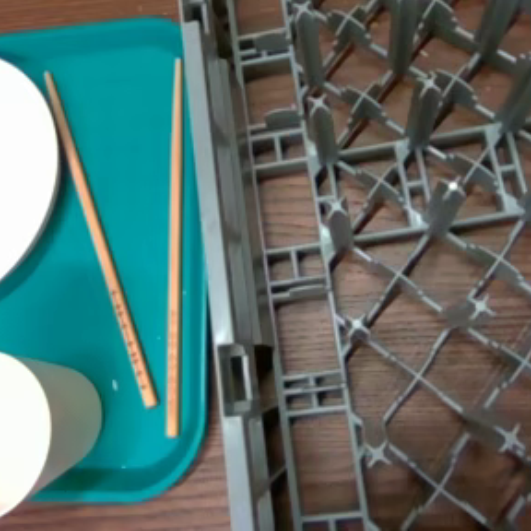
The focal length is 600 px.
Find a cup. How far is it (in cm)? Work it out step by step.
Position in the image: (11, 410)
Endpoints: (6, 355), (36, 493)
Span in pixels = √((36 - 6)² + (493 - 355)²) = 141 px
Physical span ≈ 6.5 cm
Depth = focal length · physical span / span in pixels = 600 · 6.5 / 141 = 27.7 cm
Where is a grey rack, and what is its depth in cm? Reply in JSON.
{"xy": [500, 144], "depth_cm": 34.8}
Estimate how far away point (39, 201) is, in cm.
38.8
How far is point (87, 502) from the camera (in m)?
0.343
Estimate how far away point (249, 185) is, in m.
0.351
